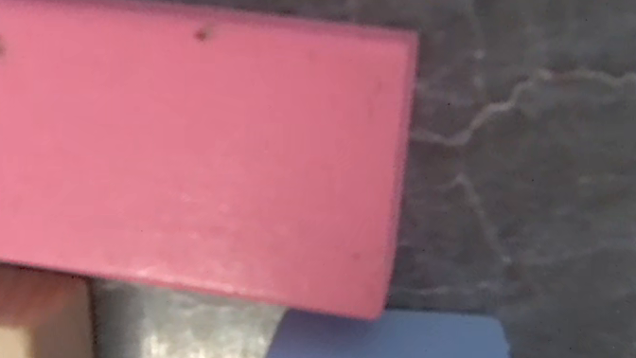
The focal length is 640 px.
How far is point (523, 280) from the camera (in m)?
0.08
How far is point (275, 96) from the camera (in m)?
0.07
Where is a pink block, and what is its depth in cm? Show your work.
Location: (104, 136)
Opposite edges: (104, 277), (137, 1)
Size in pixels = √((137 - 104)² + (277 - 1)²) = 278 px
True size ≈ 2.9 cm
Distance from the camera = focal length × true size / size in pixels = 640 × 2.9 / 278 = 6.7 cm
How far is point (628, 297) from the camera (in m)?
0.08
